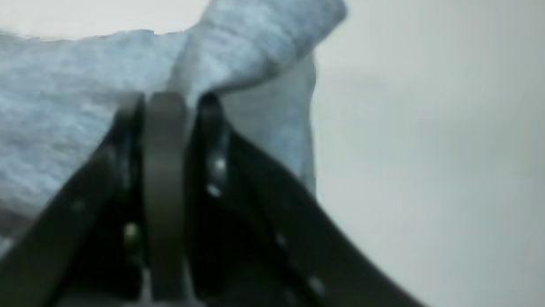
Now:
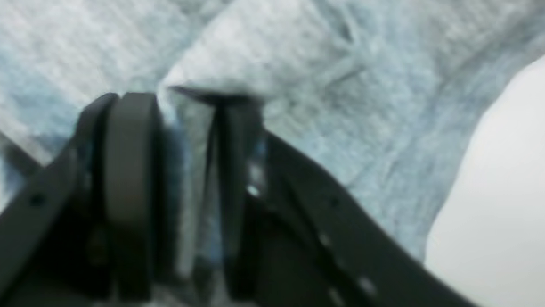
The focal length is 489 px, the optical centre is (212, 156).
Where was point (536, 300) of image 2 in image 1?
out of view
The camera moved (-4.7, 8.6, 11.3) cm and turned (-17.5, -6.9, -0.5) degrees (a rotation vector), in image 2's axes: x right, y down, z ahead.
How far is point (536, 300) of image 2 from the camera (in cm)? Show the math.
In image 1: out of view, so can't triangulate
Estimated depth ≈ 15.7 cm
